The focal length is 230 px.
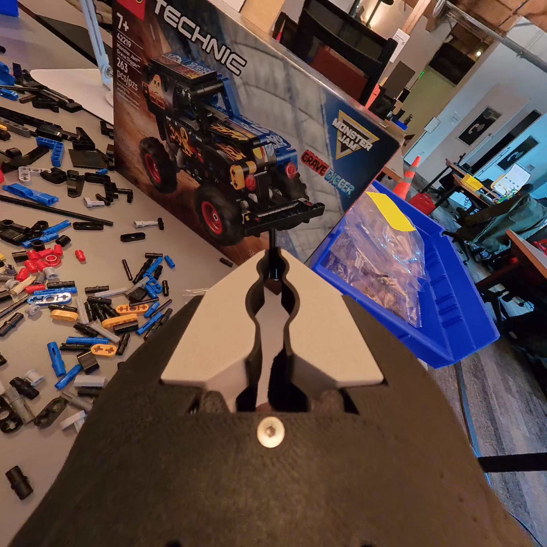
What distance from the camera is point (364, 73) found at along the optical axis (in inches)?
37.81

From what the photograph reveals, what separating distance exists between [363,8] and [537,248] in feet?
15.974

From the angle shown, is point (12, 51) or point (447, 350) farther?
point (12, 51)

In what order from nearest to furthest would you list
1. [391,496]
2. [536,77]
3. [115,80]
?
[391,496] < [115,80] < [536,77]

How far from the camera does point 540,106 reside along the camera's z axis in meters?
4.856

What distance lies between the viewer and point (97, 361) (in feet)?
0.542

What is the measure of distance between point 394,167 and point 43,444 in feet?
6.265

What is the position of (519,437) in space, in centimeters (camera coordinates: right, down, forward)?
(151.7, 101.1, 141.6)

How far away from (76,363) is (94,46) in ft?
1.582

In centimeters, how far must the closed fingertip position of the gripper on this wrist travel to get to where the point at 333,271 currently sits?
19.7

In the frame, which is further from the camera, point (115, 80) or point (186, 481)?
point (115, 80)

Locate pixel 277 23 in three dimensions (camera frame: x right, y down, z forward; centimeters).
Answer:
(3.9, -255.5, 234.6)

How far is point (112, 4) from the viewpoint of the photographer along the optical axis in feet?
0.629

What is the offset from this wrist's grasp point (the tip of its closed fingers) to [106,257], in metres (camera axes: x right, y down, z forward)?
(-0.158, 0.000, 0.063)

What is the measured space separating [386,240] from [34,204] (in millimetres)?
383

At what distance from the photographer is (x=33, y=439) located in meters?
0.130

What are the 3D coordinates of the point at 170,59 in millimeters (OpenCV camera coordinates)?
(-87, -180, 193)

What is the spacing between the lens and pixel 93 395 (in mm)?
150

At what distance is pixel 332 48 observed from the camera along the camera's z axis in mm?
951

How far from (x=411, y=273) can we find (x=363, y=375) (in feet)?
1.004

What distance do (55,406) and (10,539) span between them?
0.182ft

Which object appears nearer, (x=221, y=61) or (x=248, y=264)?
(x=248, y=264)

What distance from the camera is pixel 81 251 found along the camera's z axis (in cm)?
20.3

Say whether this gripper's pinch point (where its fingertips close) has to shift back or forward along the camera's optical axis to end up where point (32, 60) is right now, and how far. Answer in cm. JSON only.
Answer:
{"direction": "forward", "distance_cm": 20.4}

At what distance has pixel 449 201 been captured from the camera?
14.987 feet

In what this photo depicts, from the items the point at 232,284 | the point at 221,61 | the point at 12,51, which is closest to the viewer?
the point at 232,284

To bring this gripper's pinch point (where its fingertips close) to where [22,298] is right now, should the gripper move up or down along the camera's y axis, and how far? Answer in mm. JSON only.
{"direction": "down", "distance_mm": 33}
